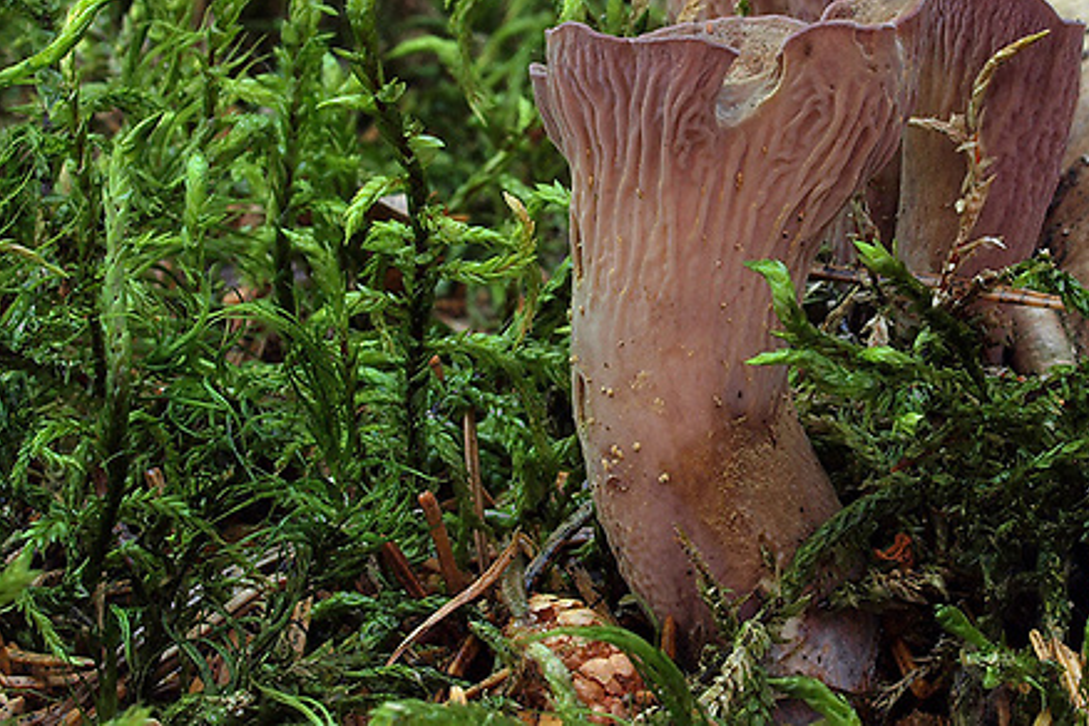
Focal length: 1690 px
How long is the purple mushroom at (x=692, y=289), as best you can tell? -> 3in
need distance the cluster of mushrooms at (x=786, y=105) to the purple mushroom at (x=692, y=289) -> 1in
